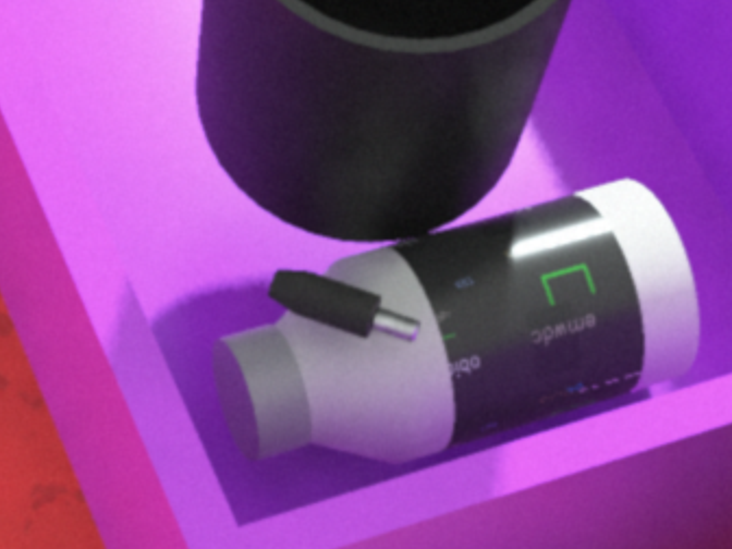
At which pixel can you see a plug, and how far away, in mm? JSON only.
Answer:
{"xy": [338, 306], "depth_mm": 599}

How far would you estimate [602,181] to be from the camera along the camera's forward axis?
0.70 metres

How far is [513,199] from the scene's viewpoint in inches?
27.35

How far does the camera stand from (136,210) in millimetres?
679

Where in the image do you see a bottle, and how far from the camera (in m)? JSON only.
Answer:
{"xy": [482, 338], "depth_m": 0.612}

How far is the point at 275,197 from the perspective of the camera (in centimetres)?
62.4
